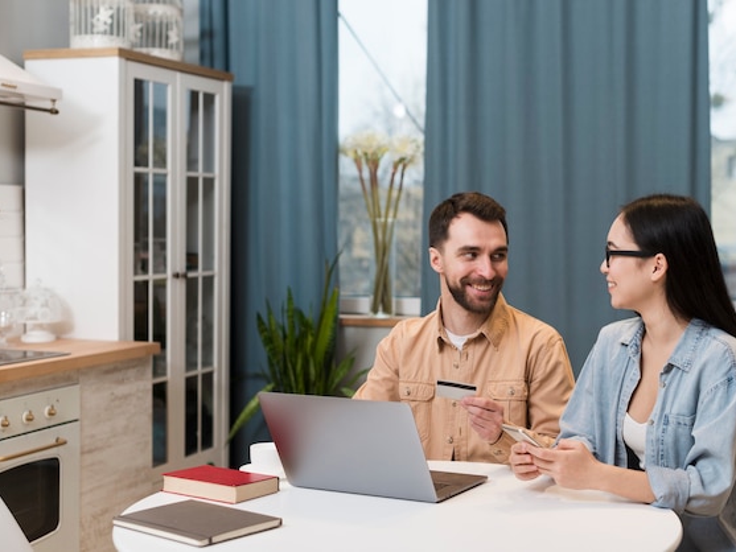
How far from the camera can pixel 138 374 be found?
12.9 feet

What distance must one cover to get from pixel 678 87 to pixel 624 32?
30 centimetres

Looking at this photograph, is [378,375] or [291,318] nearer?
[378,375]

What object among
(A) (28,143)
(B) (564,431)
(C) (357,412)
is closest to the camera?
(C) (357,412)

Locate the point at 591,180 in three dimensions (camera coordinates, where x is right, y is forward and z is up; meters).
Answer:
(0.88, 4.23, 0.38)

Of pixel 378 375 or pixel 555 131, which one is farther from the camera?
pixel 555 131

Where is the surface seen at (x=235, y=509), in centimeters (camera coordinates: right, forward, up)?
(-25, 206, -44)

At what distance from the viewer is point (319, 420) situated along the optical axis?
7.15 feet

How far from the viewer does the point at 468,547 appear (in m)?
1.84

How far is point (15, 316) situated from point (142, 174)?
71cm

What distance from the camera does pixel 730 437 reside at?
2085 mm

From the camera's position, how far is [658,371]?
2322mm

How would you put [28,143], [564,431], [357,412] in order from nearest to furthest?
[357,412] < [564,431] < [28,143]

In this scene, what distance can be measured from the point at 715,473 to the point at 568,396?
2.51ft

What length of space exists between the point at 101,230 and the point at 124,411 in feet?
2.22

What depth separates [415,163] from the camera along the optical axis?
4.61 meters

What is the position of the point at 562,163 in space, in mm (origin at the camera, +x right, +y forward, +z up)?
(766, 4254, 445)

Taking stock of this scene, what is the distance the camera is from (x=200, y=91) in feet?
14.4

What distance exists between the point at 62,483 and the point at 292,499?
1.61 m

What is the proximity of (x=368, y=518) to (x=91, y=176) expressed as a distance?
237 centimetres

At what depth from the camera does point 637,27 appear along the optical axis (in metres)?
4.16

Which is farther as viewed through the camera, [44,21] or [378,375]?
[44,21]

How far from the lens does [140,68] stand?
160 inches
